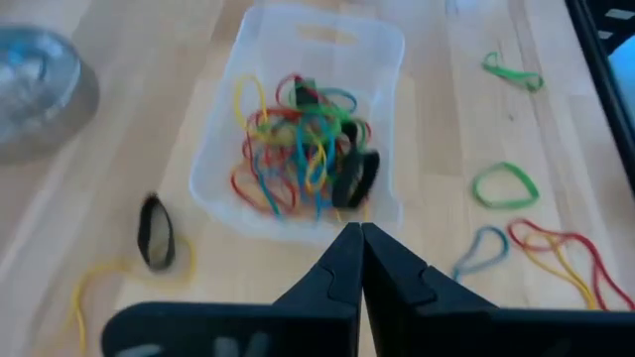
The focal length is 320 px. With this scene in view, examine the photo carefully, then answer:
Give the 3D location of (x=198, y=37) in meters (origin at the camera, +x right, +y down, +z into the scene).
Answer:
(-0.138, -0.164, 0.361)

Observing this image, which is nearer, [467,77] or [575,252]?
[575,252]

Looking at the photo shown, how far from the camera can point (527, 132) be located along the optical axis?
0.355 m

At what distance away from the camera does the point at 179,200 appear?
0.906ft

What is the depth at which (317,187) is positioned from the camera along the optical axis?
27.0 centimetres

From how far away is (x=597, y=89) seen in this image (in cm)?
40.4

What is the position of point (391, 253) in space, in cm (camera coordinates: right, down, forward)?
(1.8, 1.8, 8.1)

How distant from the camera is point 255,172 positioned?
0.289 m

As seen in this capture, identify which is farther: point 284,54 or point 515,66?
point 515,66

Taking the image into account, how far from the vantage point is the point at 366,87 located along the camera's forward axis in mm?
357

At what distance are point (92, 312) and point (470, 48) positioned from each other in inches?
18.86

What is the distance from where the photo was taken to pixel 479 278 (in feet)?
0.906

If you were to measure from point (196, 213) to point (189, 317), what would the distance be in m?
0.255

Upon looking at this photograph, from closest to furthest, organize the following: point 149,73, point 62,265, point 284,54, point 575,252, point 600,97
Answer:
point 62,265 < point 575,252 < point 149,73 < point 284,54 < point 600,97

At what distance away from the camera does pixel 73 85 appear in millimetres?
278

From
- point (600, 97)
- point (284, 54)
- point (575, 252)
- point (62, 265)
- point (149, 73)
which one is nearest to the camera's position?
point (62, 265)

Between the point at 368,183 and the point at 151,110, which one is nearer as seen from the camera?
the point at 368,183

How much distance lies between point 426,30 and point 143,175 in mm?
372

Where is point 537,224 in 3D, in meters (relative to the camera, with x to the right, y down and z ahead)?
(0.208, 0.041, 0.305)

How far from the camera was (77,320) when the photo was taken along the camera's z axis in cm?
22.9

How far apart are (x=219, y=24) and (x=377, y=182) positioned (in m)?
0.263

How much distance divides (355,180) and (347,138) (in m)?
0.048

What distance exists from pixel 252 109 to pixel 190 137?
67mm
